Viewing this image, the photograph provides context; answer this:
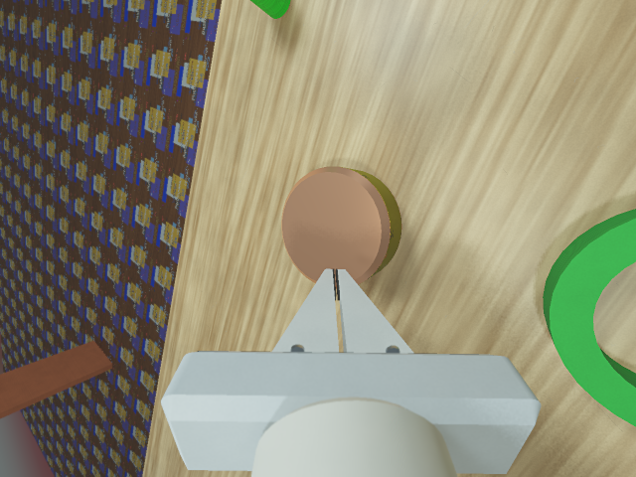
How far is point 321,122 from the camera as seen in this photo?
226 millimetres

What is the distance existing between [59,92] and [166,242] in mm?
1519

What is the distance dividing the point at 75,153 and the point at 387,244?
8.543 feet

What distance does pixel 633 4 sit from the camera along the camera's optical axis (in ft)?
0.440

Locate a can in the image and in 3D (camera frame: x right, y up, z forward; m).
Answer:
(341, 224), at (0.015, 0.009, 0.189)

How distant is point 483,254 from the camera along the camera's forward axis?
0.179 metres

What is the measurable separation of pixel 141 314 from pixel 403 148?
2.065 metres

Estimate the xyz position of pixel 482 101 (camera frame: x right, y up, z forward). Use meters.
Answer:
(0.097, 0.081, 0.170)

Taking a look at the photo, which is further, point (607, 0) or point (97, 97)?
point (97, 97)

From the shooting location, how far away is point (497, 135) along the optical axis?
168 millimetres

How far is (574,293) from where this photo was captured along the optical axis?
140 mm

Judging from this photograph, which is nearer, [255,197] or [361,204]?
[361,204]

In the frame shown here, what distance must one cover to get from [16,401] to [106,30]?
7.321ft

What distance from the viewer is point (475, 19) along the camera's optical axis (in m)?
0.166

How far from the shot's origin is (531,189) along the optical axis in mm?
163

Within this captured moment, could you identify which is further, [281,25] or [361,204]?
[281,25]

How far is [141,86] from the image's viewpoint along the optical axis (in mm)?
1503

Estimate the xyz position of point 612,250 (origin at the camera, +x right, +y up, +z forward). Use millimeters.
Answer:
(134, -6, 131)
